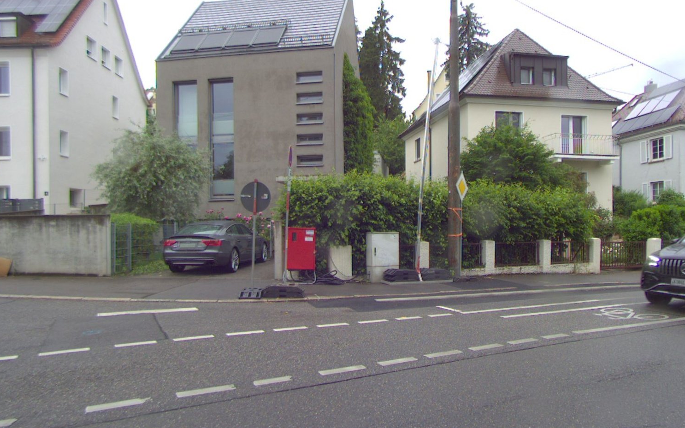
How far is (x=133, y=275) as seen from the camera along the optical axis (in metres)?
11.2

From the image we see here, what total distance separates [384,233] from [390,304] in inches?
133

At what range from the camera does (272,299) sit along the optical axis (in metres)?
8.59

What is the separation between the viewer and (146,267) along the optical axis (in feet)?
42.2

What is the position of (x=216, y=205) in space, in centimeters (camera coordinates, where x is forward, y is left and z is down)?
(1913, 530, -34)

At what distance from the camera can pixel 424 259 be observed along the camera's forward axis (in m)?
12.4

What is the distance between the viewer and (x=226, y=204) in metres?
19.1

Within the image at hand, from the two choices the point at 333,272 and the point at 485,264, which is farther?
the point at 485,264

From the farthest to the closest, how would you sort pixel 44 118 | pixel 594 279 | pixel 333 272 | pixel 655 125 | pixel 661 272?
pixel 655 125, pixel 44 118, pixel 594 279, pixel 333 272, pixel 661 272

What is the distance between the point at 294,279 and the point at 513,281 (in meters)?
5.85

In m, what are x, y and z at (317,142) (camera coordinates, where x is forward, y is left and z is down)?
(18.52, 1.01, -2.77)

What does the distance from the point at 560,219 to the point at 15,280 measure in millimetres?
15276

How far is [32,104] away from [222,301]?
65.4 feet

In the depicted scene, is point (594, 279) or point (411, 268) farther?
point (594, 279)

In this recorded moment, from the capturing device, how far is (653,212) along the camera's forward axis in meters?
17.5

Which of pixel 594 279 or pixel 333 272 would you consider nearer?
pixel 333 272

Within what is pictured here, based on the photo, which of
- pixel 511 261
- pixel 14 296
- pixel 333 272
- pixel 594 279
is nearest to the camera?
pixel 14 296

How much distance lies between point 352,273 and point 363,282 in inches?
13.5

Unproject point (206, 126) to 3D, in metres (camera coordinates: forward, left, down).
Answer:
(19.43, 5.78, -3.57)

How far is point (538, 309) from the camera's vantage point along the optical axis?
8071mm

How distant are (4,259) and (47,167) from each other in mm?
12147

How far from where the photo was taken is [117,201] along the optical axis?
1509cm

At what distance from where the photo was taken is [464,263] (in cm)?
1312
